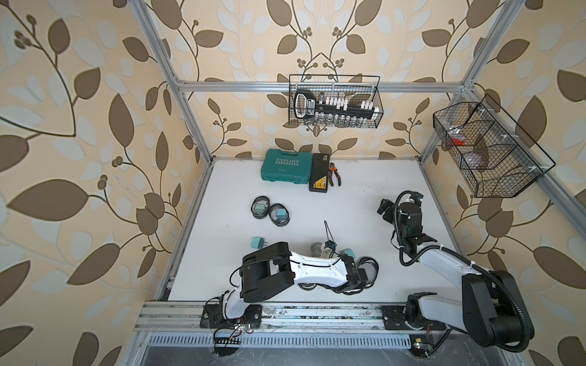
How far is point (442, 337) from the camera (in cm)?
70.7
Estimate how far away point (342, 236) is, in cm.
93.1
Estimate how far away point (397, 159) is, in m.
1.262
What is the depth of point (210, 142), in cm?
119.2
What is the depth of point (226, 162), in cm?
122.3
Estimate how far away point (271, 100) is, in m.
1.001
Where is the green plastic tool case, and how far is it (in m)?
(277, 165), 1.142 m
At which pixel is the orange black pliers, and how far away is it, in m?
(333, 170), 1.169 m
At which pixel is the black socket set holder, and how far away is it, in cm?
(306, 104), 85.6 cm
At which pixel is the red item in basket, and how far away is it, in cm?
(459, 140), 82.1 cm
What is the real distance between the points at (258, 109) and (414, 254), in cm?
84.3
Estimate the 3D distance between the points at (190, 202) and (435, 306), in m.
1.064
